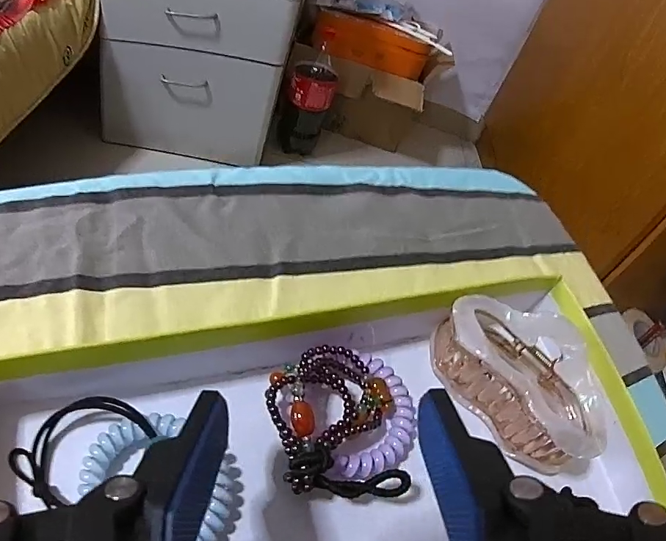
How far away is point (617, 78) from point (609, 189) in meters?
0.224

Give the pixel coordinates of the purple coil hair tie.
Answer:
(387,425)

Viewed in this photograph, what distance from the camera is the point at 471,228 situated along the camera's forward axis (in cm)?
26.9

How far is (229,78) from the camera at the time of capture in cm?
81.6

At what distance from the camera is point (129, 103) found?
0.848 meters

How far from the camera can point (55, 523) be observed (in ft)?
0.213

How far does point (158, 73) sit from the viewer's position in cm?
79.7

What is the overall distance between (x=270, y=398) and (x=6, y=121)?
0.691 meters

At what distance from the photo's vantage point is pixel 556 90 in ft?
2.935

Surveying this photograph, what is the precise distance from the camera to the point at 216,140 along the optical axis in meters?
0.933

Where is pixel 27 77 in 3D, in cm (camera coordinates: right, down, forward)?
(-49.4, -32.0, 56.3)

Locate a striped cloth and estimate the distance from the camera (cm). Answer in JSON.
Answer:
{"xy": [106, 292], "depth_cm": 17.4}

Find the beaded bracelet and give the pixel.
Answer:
[319,409]

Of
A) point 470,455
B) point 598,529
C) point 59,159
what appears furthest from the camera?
point 59,159

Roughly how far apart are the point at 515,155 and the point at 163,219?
42.04 inches

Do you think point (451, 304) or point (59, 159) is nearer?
point (451, 304)

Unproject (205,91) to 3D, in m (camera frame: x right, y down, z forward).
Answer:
(-0.254, -0.363, 0.836)

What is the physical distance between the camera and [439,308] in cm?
19.1

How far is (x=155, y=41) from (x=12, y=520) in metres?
0.885

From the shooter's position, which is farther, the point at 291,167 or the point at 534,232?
the point at 534,232
